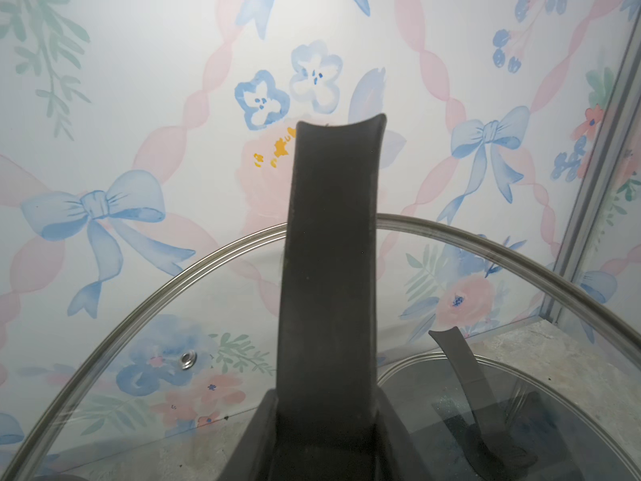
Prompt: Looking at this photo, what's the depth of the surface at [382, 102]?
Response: About 14.6 inches.

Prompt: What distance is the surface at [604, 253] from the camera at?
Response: About 20.8 inches.

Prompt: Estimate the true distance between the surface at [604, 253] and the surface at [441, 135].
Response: About 17.2 inches.

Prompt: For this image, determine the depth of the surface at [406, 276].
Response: About 19.4 inches.

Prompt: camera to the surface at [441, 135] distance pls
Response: About 16.1 inches.

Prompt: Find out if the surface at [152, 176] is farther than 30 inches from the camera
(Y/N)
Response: N.

